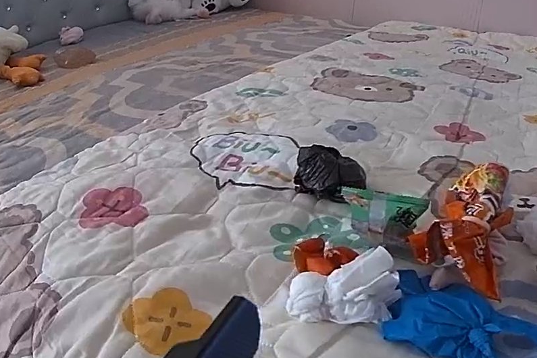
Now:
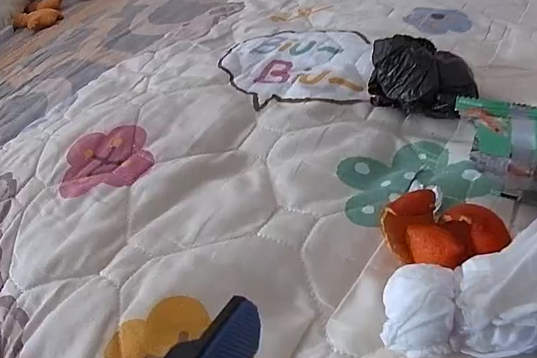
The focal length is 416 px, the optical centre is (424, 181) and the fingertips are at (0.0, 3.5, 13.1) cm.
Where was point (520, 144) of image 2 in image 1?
[374, 215]
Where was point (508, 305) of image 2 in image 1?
[349, 288]
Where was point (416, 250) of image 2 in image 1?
[309, 268]
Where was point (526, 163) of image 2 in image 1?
[378, 226]
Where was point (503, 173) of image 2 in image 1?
[366, 232]
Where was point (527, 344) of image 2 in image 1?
[363, 315]
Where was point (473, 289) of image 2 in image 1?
[332, 280]
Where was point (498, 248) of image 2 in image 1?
[348, 262]
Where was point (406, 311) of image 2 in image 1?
[298, 290]
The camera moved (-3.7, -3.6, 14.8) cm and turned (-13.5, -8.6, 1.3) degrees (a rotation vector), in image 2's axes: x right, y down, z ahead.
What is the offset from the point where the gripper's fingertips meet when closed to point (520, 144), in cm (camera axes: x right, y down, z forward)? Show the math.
Same point in image 1: (374, 215)
Lens distortion: small
Corrected for the turn = (374, 215) rotated by (13.5, 8.6, -1.3) degrees = (436, 117)
Disparity in x = 436 - 520 = -84 px
Pixels from centre = 436 - 424 = 12 px
Depth = (focal length * move right - pixels from centre * move ahead) / disparity = (416 * (-3.7) - 12 * 14.8) / (-84) = (-1539.2 - 177.6) / (-84) = -1716.8 / (-84) = 20.4 cm
Right of the camera = (x - centre x) * depth / focal length = (520 - 424) * 20.4 / 416 = 4.7 cm
Down from the camera = (y - centre y) * depth / focal length = (144 - 181) * 20.4 / 416 = -1.8 cm
Offset = (right, down, depth) - fingertips = (4.7, -1.8, 20.4) - (0.0, 3.5, 13.1) = (4.7, -5.3, 7.3) cm
Between the fingers? no
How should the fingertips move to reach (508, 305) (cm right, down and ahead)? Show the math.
Same point in image 1: (349, 288)
Lens distortion: small
Corrected for the turn = (349, 288) rotated by (13.5, 8.6, -1.3) degrees = (415, 188)
Disparity in y = 188 - 305 = -117 px
Pixels from centre = 188 - 181 = 7 px
Depth = (focal length * move down - pixels from centre * move ahead) / disparity = (416 * (-3.6) - 7 * 14.8) / (-117) = (-1497.6 - 103.6) / (-117) = -1601.2 / (-117) = 13.7 cm
Right of the camera: about 2.9 cm
Down from the camera: about 4.3 cm
Offset = (right, down, depth) - fingertips = (2.9, 4.3, 13.7) - (0.0, 3.5, 13.1) = (2.9, 0.8, 0.6) cm
Between the fingers? maybe
